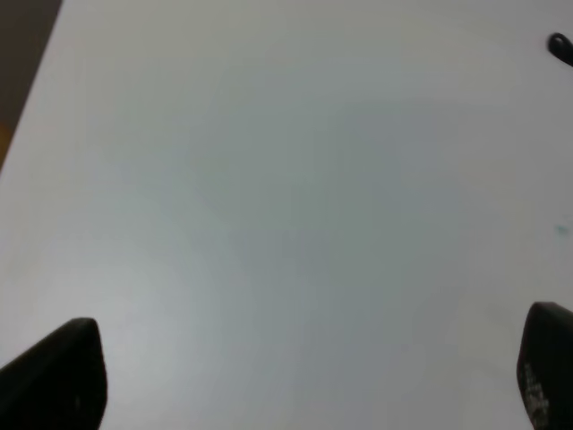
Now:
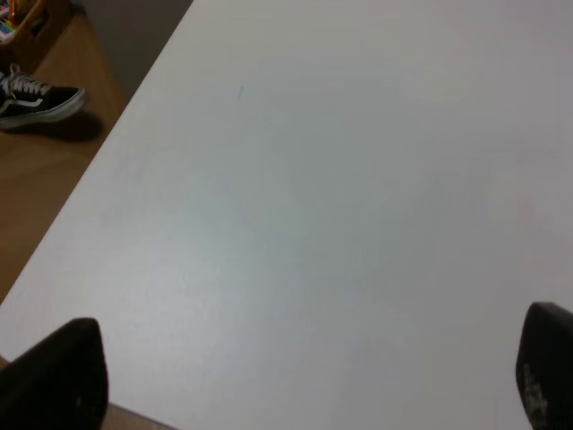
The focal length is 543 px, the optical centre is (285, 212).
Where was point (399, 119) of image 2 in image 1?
[290, 112]
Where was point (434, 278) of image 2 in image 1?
[353, 259]
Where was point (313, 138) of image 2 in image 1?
[209, 147]
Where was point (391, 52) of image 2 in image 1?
[268, 47]
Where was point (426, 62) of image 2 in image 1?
[304, 50]
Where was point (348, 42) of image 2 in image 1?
[224, 44]
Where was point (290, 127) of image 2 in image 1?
[183, 141]
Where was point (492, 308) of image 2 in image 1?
[412, 276]
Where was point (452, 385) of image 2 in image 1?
[390, 359]
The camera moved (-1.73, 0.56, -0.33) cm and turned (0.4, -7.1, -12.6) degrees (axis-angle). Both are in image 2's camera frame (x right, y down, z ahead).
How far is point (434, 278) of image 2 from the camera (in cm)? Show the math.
Same point in image 1: (353, 259)
Lens distortion: small
Without the rotation = (353, 259) rotated by (-0.4, 7.1, 12.6) degrees = (410, 285)
Disparity in x = 410 − 434 = -24 px
Pixels from centre = 410 − 285 = 125 px
Depth = (focal length × move right − pixels from centre × move ahead) ÷ disparity = (543 × (-1.73) − 125 × (-0.33)) ÷ (-24) = (-939.39 − (-41.25)) ÷ (-24) = -898.14 ÷ (-24) = 37.4 cm
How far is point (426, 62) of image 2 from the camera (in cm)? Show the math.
Same point in image 1: (304, 50)
Lens distortion: small
Without the rotation = (304, 50) rotated by (-0.4, 7.1, 12.6) degrees = (407, 67)
Disparity in x = 407 − 426 = -19 px
Pixels from centre = 407 − 285 = 122 px
Depth = (focal length × move right − pixels from centre × move ahead) ÷ disparity = (543 × (-1.73) − 122 × (-0.33)) ÷ (-19) = (-939.39 − (-40.26)) ÷ (-19) = -899.13 ÷ (-19) = 47.3 cm
